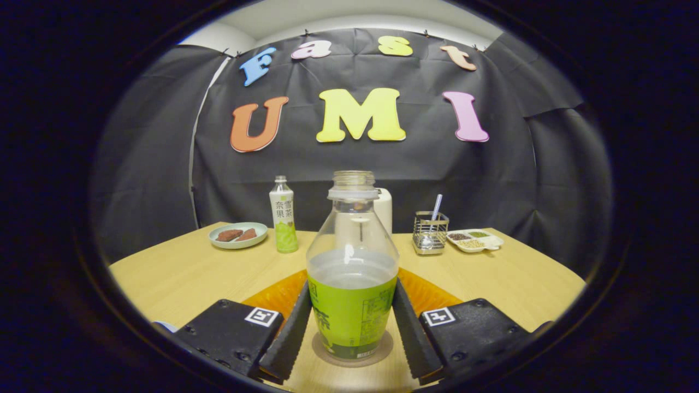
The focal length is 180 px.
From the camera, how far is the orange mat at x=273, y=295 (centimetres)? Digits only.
9.1
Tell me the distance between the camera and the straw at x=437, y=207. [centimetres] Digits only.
45.4
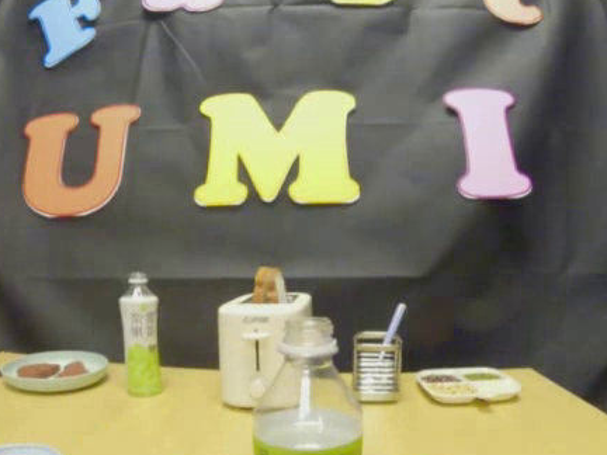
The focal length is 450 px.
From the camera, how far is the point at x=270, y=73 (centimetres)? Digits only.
102.2
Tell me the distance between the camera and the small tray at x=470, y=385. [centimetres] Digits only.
62.3
